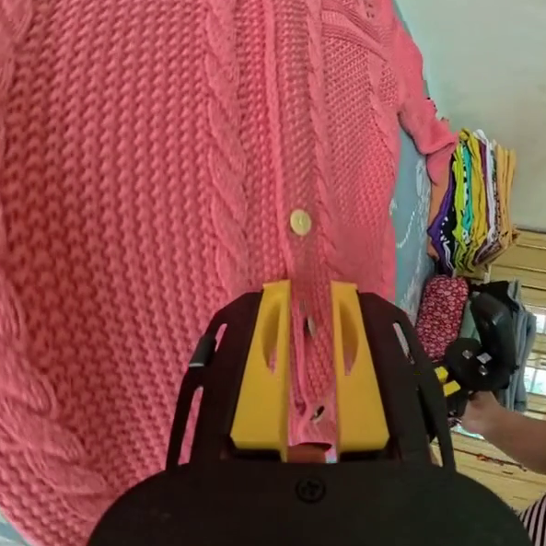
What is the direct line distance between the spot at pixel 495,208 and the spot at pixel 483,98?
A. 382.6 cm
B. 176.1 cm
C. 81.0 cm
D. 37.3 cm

D

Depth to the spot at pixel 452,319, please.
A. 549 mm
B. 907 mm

A

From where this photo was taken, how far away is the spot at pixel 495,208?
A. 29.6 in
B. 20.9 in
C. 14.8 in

B

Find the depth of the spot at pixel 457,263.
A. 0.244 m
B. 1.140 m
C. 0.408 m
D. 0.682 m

D

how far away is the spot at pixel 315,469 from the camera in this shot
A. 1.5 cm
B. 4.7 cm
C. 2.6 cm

B

